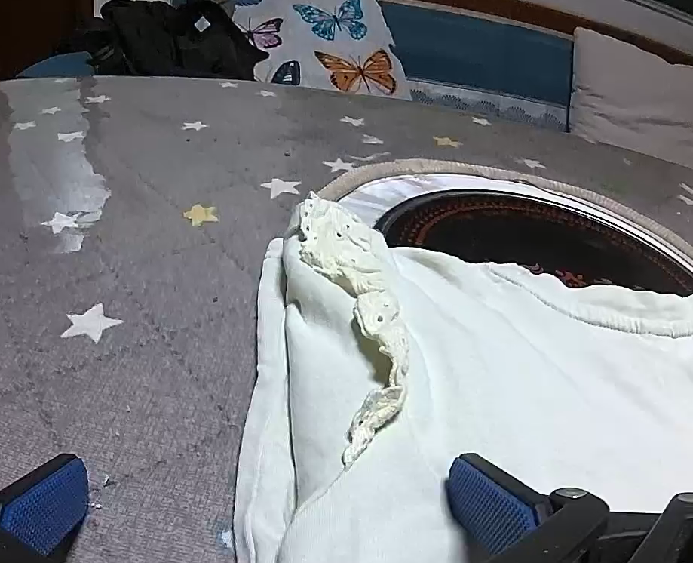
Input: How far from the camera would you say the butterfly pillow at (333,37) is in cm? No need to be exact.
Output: 154
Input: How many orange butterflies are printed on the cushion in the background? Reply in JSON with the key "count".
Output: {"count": 1}
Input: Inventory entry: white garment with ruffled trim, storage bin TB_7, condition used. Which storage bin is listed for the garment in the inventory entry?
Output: The garment is listed in storage bin TB_7.
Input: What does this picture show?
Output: A pale garment with a ruffled trim lies on a grey surface patterned with stars, next to a dark round object, with cushions in the background and the blue-padded fingers of a gripper at the lower edge.
